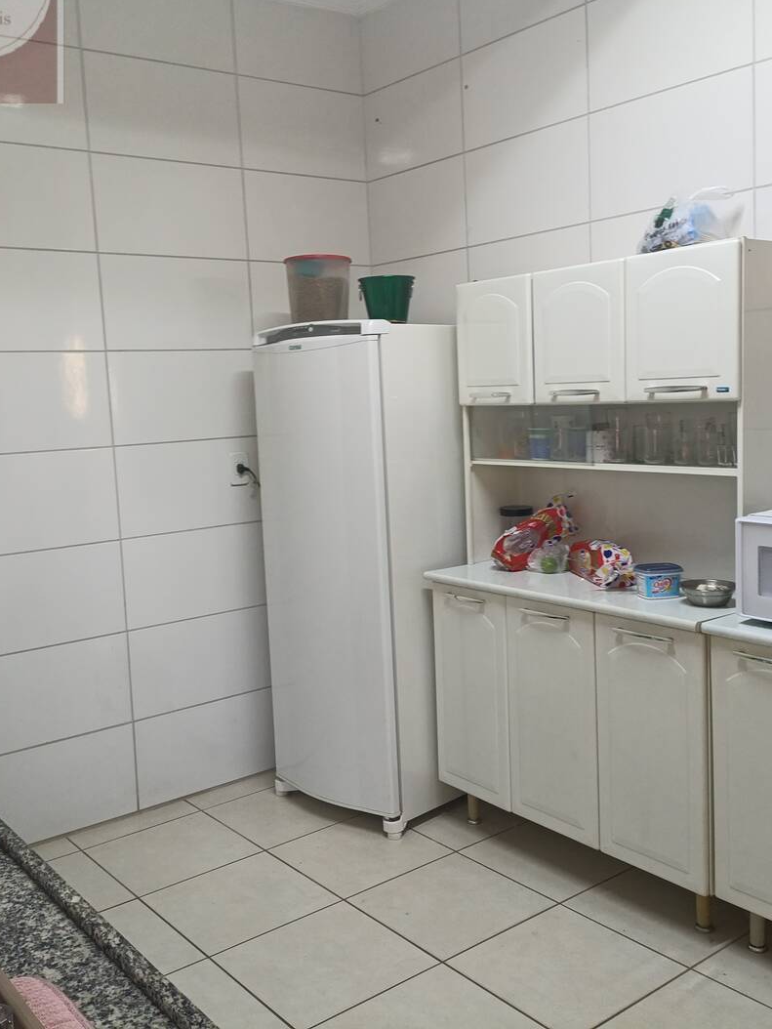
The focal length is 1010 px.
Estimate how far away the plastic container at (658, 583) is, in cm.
277.2
